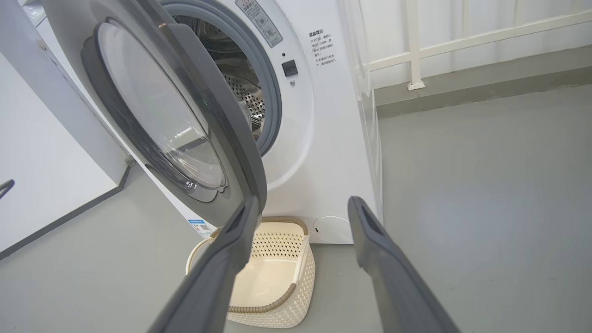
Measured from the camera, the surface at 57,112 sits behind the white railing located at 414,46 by 22.3 cm.
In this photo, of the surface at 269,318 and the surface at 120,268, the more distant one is the surface at 120,268.
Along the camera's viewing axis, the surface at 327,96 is 35.1 cm out.
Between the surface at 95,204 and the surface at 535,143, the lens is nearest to the surface at 535,143.
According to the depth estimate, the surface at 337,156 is 41.2 cm from the camera.
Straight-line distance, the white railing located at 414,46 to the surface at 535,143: 56.6 cm.
